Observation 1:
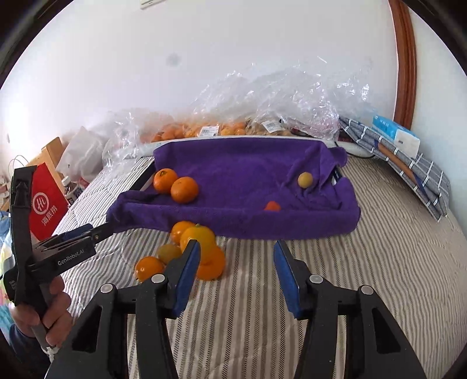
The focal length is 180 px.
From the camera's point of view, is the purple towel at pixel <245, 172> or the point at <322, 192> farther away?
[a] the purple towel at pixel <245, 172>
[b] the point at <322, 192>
a
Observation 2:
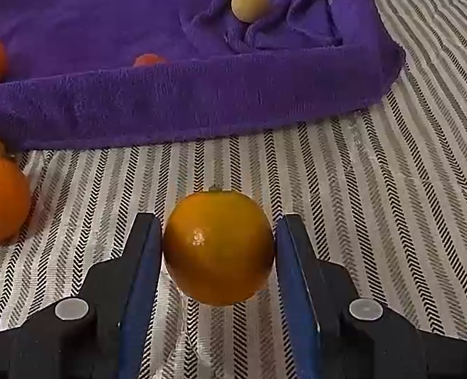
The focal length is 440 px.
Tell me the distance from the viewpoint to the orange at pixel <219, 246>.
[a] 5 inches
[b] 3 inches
a
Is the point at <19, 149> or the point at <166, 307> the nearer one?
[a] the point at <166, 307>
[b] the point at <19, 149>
a
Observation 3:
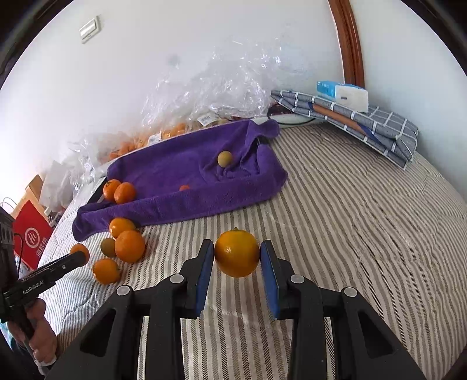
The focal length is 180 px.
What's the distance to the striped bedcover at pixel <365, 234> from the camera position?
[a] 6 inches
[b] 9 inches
a
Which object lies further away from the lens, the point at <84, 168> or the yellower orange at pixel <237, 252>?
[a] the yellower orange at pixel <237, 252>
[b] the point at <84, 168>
b
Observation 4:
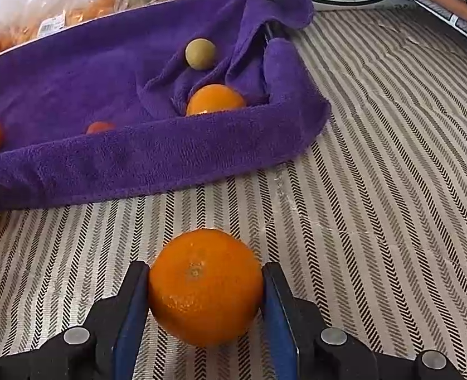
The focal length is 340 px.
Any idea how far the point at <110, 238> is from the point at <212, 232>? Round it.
3 inches
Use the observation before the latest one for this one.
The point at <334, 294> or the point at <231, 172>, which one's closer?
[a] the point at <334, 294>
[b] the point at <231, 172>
a
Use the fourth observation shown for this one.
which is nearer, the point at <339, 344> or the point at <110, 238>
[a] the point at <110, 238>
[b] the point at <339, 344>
b
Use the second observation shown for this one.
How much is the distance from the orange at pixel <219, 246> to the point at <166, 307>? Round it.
2 inches
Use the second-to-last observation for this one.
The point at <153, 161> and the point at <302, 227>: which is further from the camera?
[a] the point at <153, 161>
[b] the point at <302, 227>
a
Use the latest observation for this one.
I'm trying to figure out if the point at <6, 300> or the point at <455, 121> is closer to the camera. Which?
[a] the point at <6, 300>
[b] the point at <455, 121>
a
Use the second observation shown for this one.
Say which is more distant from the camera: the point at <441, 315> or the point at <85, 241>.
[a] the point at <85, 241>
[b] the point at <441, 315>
a
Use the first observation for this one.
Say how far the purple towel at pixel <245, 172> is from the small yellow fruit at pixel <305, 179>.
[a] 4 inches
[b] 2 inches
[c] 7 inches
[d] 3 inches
a
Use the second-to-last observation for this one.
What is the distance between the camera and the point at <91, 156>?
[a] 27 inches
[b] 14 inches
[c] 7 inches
b
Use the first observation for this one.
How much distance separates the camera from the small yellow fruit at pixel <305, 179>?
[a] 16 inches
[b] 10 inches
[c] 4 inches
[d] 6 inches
b
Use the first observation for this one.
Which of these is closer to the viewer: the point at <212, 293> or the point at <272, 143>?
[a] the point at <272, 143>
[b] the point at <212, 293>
b
